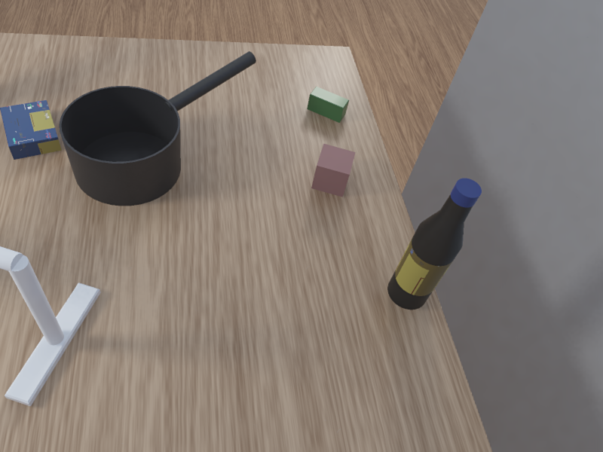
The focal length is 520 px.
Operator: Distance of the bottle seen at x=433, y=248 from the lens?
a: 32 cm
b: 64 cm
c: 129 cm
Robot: b
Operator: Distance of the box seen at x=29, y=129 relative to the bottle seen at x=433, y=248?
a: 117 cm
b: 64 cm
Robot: b
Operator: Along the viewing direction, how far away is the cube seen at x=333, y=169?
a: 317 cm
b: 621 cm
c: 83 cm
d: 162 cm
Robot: c
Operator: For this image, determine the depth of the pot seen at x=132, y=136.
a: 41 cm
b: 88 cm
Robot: b
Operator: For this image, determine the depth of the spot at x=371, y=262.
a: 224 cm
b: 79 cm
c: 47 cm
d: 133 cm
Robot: b
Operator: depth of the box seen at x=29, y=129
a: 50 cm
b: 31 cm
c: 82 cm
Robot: c
